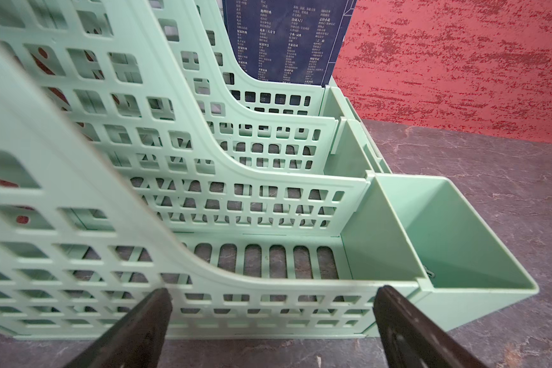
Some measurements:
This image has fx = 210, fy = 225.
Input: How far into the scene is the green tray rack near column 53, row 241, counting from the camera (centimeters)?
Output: approximately 8.9 centimeters
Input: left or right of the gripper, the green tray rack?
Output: left
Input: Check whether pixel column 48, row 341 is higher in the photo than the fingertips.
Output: no
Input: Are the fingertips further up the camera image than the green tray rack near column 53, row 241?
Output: no
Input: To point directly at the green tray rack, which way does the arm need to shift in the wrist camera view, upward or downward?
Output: up
